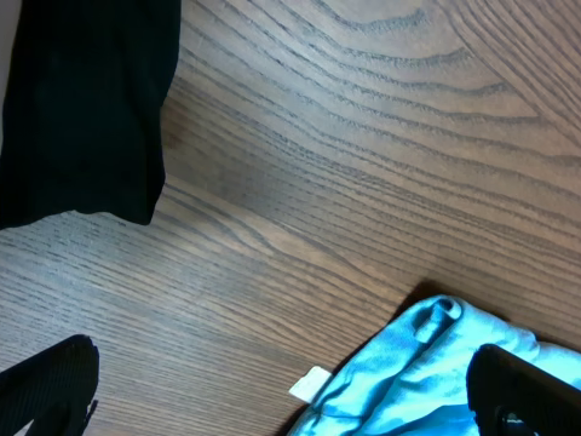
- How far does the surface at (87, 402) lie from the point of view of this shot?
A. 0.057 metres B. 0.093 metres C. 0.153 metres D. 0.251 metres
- B. 0.093 metres
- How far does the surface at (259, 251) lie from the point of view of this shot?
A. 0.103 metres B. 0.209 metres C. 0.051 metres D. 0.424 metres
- B. 0.209 metres
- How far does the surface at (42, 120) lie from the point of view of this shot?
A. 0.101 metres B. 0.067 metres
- A. 0.101 metres
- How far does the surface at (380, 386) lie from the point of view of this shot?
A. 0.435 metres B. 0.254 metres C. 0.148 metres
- B. 0.254 metres
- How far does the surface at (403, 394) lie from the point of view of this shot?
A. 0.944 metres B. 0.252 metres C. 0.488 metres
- B. 0.252 metres
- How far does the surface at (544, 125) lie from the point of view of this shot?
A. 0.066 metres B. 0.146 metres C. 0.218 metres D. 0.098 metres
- C. 0.218 metres
